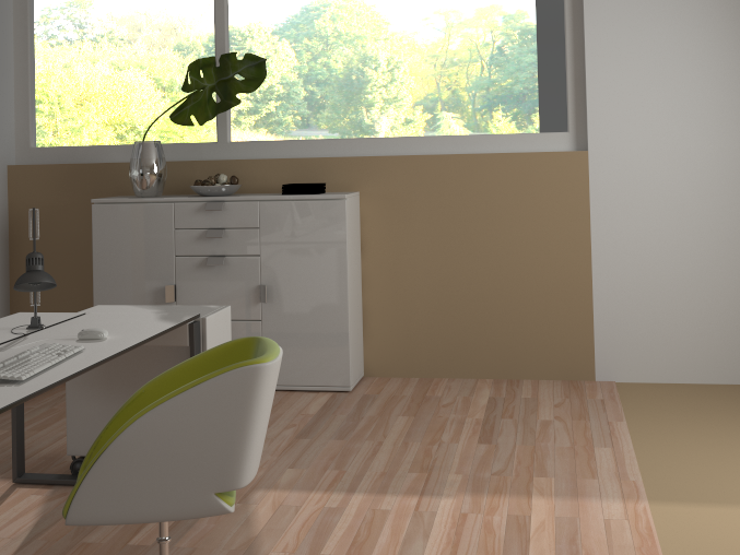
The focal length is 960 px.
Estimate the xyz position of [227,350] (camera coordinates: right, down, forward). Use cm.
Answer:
(-41, 20, 284)

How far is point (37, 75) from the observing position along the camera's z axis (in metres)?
6.11

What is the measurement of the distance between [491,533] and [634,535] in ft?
1.59

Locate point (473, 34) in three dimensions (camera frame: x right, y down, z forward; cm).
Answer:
(62, -143, 556)

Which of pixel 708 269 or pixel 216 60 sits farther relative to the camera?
pixel 216 60

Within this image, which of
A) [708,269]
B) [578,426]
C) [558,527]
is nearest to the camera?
[558,527]

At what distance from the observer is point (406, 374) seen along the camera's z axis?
5.80 m

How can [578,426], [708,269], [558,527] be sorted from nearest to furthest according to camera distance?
[558,527]
[578,426]
[708,269]

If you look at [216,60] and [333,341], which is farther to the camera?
[216,60]

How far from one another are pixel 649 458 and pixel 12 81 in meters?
4.44

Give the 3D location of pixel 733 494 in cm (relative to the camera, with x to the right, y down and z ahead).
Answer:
(138, 81, 382)

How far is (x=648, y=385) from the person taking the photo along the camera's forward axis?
550 centimetres

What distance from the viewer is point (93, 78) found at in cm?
604

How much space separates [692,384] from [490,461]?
179cm

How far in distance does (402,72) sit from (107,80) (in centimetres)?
190

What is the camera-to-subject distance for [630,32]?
529 centimetres

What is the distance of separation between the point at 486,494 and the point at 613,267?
2059 millimetres

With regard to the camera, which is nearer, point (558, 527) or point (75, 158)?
point (558, 527)

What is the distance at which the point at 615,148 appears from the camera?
17.7 ft

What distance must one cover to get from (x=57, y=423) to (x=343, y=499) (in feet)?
6.20

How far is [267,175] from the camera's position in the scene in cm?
579

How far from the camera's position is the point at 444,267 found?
5.67 meters

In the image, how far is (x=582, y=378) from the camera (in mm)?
5611
